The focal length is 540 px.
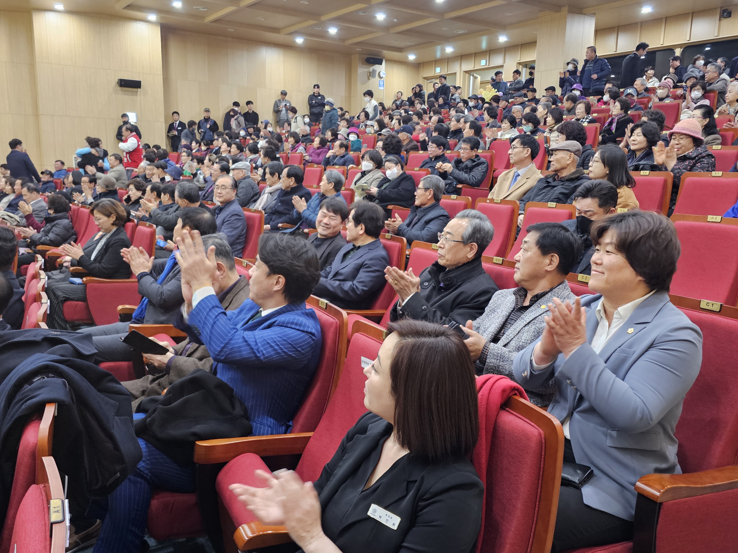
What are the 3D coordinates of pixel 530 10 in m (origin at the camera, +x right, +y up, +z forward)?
(3.03, 5.00, 10.17)

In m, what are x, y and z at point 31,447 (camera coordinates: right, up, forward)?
(-0.59, -0.30, 0.94)

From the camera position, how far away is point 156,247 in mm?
3880

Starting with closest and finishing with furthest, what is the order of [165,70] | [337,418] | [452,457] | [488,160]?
[452,457]
[337,418]
[488,160]
[165,70]

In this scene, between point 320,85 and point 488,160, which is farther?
point 320,85

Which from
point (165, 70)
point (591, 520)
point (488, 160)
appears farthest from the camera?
point (165, 70)

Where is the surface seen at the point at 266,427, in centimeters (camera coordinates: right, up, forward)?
(-29, -42, 151)

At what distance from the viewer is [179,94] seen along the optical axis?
41.2 feet

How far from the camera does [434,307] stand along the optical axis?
2.03 m

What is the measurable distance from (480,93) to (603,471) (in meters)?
13.7

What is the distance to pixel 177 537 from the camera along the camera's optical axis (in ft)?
4.85

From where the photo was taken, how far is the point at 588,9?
10119mm

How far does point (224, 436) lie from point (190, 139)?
11.0m

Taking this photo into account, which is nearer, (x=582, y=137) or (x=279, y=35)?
(x=582, y=137)

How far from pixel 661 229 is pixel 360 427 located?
0.79 m

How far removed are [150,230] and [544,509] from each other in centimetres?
316

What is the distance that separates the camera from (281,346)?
4.78ft

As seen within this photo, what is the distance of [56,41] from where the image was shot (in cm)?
1027

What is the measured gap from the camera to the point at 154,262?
3.11 metres

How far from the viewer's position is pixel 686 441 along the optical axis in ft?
4.09

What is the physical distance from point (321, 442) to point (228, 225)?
2650 mm

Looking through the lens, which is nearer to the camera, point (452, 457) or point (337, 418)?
point (452, 457)

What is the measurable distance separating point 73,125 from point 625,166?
10.9 metres
